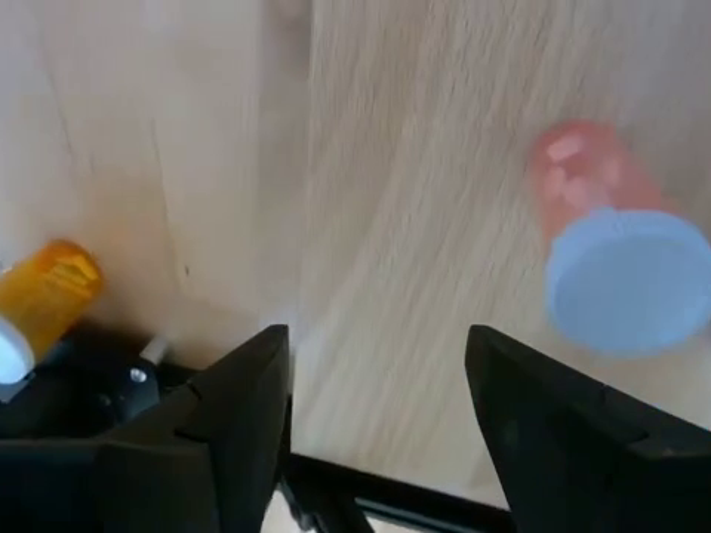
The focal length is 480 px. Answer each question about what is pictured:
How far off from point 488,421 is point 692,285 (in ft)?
0.139

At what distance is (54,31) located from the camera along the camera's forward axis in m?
0.187

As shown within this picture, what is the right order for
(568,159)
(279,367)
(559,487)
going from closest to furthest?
(559,487) → (279,367) → (568,159)

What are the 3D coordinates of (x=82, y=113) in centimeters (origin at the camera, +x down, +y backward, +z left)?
(-6.8, -20.5, 12.1)

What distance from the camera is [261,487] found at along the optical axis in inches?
3.24

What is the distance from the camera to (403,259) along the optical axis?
0.535 feet

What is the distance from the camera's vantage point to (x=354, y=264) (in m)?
0.168

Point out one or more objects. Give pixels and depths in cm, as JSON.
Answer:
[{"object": "pink bottle", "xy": [618, 252], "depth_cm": 8.4}, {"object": "orange bottle", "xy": [18, 314], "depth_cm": 21.2}]

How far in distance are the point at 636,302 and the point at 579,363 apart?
0.312 feet

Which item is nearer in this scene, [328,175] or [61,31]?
[328,175]

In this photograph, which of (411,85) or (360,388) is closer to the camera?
(411,85)

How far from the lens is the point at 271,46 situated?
0.572ft

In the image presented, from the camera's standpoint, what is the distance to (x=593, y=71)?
4.78 inches

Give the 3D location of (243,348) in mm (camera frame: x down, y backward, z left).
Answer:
(16, -91, 22)

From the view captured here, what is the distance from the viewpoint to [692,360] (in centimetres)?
16.3

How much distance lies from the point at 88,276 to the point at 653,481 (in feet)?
0.878

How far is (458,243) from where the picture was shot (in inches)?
6.14

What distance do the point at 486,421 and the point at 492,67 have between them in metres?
0.088
